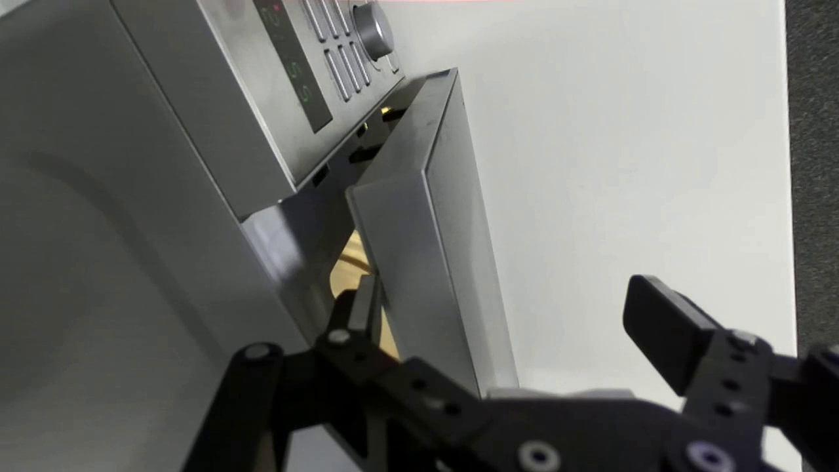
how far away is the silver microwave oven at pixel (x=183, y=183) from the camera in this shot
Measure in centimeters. 14.4 cm
